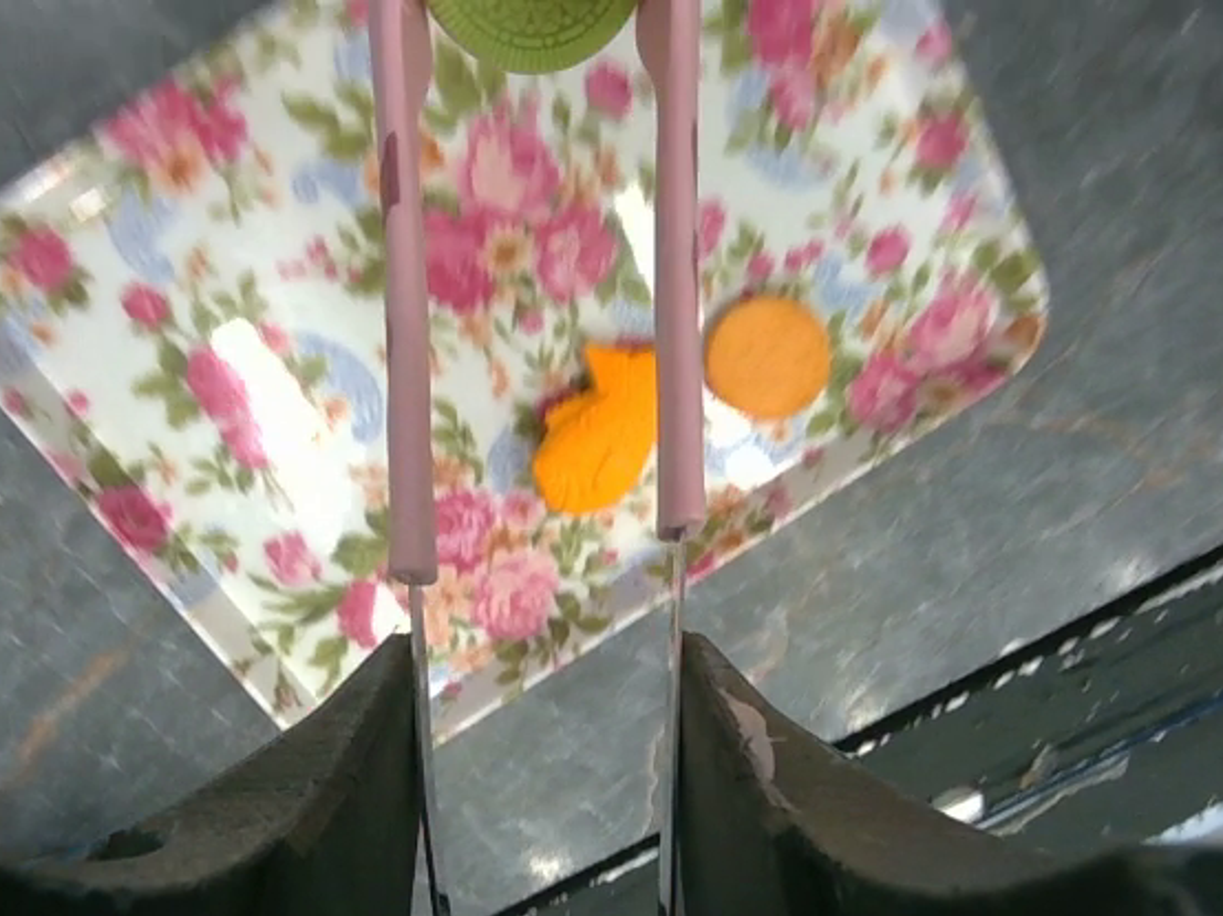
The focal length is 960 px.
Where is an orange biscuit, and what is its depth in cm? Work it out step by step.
Location: (769, 343)
Opposite edges: (768, 296), (768, 418)
Apparent span = 418 - 296 = 122 px
Real span: about 4.0 cm
Depth = focal length * real span / apparent span = 960 * 4.0 / 122 = 31.5 cm
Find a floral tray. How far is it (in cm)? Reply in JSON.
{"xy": [157, 285], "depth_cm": 28.5}
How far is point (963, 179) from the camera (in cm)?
30.9
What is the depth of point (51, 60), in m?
0.266
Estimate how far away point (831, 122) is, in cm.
30.1
